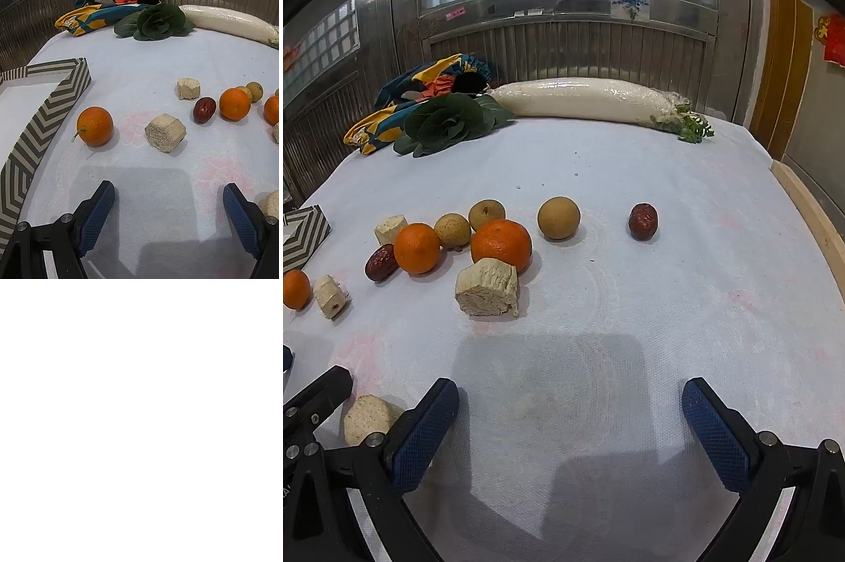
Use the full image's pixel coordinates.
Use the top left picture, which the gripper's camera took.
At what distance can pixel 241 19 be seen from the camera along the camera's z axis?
27.9 centimetres

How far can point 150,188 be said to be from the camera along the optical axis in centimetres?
12.1

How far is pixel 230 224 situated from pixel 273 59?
0.35m

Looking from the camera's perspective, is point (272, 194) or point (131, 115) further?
point (131, 115)

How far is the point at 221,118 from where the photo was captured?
15.6 centimetres

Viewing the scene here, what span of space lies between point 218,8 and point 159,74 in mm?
297

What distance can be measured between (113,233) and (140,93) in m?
0.15

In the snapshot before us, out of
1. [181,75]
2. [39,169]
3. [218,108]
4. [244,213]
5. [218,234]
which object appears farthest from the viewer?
[181,75]

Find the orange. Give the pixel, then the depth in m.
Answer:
[95,126], 0.132 m

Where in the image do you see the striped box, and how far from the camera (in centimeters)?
[32,140], 13.2 centimeters

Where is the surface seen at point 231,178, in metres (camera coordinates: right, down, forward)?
(0.071, 0.031, 0.117)

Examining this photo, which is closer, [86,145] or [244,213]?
[244,213]

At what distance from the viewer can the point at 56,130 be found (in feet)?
0.54

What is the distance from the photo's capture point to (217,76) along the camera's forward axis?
0.20 metres

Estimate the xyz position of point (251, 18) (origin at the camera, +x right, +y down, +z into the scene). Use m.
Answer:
(0.255, -0.305, 0.271)

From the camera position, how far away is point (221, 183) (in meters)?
0.12

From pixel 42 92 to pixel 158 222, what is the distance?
232mm

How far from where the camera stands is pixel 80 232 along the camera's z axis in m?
0.07

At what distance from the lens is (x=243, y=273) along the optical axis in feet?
0.23
